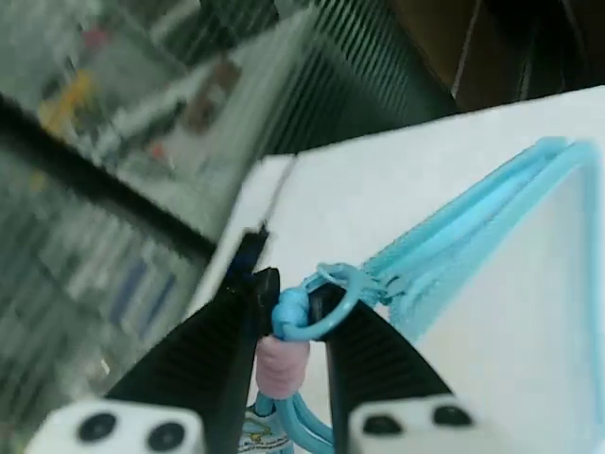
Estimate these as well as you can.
* **point (554, 419) or point (65, 212) in front:** point (554, 419)
* **point (429, 347) distance from viewpoint:** 38.9 cm
* **closer to viewer point (374, 18) vs point (225, 319):** point (225, 319)
* **point (519, 407) distance from lens:** 31.8 cm
* **point (302, 89) camera distance:** 101.6 cm
